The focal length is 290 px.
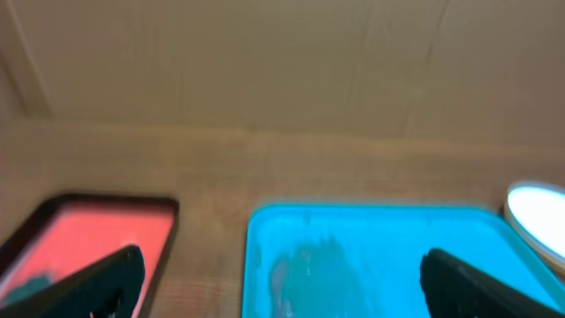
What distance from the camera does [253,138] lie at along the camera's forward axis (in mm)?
628

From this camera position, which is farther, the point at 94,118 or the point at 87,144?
the point at 94,118

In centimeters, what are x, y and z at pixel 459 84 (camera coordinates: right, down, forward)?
(37.8, -16.2, 61.1)

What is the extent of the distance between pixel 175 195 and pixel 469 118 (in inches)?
25.79

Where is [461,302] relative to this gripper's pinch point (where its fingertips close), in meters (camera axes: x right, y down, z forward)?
(0.049, 0.004, -0.019)

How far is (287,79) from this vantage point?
1.977 feet

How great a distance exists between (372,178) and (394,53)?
257 mm

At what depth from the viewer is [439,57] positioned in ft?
1.898

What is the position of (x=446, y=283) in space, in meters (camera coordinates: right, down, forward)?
(0.047, 0.036, 0.082)

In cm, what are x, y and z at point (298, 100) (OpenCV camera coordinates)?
(3.3, -13.1, 62.9)

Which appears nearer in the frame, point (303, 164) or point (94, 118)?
point (303, 164)

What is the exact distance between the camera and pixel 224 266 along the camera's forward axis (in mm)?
376

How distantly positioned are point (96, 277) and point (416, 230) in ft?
1.508

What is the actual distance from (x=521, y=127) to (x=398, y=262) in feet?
1.761

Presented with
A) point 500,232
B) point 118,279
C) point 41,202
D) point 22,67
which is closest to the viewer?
point 118,279

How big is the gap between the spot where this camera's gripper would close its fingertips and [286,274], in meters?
0.298

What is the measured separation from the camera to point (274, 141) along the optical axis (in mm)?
621

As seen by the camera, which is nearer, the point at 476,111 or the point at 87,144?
the point at 87,144

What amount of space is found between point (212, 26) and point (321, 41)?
0.693ft

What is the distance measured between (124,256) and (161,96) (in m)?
0.605

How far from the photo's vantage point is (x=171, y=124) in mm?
649

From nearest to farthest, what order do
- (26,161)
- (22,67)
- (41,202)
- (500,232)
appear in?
1. (41,202)
2. (500,232)
3. (26,161)
4. (22,67)

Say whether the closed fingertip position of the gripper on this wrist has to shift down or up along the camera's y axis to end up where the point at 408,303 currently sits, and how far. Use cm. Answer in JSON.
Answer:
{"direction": "down", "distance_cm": 14.3}

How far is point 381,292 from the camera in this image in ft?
1.179

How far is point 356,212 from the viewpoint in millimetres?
459

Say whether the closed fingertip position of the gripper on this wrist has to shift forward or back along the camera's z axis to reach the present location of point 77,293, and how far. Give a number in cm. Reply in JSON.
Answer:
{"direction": "back", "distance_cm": 3.0}

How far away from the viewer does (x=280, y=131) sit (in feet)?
2.154
